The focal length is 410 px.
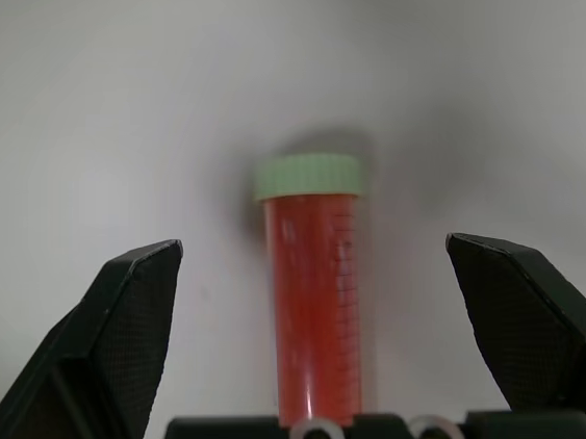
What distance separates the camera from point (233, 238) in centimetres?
13.3

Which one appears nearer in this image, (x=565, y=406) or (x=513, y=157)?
(x=565, y=406)

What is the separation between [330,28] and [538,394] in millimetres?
115

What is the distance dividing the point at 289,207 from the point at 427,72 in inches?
2.45

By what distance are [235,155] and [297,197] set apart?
0.03 m

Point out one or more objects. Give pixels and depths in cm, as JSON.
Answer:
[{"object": "red test tube", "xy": [314, 284], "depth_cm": 11.7}]

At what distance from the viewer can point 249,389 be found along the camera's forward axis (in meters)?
0.13

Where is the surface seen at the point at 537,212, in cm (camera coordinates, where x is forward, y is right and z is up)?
(12.8, 7.5, 0.2)

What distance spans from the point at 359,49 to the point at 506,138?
0.177 ft

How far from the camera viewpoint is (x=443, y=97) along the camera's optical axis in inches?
5.13

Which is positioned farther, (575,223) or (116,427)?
(575,223)

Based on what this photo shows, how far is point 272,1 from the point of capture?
0.445ft

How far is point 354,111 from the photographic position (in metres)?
0.13

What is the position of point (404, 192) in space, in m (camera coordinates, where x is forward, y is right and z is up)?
(0.129, 0.034, 0.008)

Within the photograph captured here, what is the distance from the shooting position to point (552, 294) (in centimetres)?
6.7

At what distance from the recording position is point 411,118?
0.427ft

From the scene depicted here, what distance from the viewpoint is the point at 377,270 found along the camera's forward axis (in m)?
0.13
